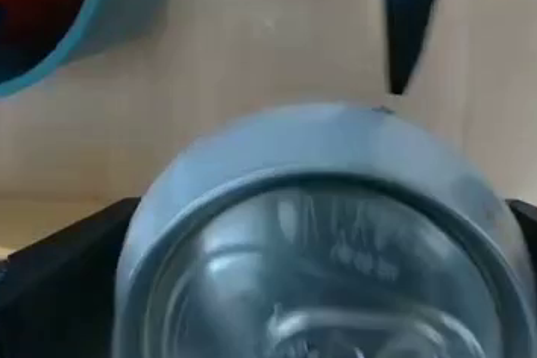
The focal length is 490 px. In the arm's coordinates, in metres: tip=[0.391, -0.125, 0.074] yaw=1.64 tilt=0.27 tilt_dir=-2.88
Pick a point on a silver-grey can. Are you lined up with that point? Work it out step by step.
Silver-grey can: at (323, 272)
Going straight down, the gripper lands at: (324, 219)
Offset right in the picture ≈ -0.001 m
Offset up in the picture ≈ 0.001 m
Picture right, in the arm's axes = (cos(yaw), sin(yaw)) = (cos(1.64), sin(1.64)) = (-0.069, 0.998)
Picture up, in the arm's axes = (-sin(yaw), cos(yaw)) = (-0.998, -0.069)
Move = offset right × picture right + offset up × picture up = -0.001 × (-0.069, 0.998) + 0.001 × (-0.998, -0.069) = (-0.001, -0.001) m
Target = tip + move = (0.391, -0.125) + (-0.001, -0.001) = (0.390, -0.126) m
Distance to move = √((-0.001)² + (-0.001)²) = 0.001 m
Lined up (within 0.02 m)? 0.001 < 0.02, so yes
